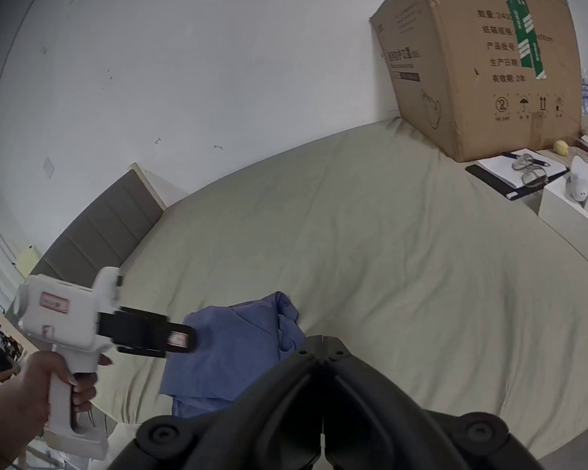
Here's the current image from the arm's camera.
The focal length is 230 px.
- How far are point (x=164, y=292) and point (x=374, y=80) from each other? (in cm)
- 115.1 cm or so.
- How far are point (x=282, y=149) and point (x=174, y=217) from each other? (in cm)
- 65.1 cm or so.
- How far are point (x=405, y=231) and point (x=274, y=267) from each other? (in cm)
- 25.7 cm or so.
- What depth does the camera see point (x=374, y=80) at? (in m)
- The camera is 0.849 m from point (x=374, y=80).
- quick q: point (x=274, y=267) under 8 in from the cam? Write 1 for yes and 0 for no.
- 0
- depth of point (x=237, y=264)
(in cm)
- About 50.5 cm from the camera.
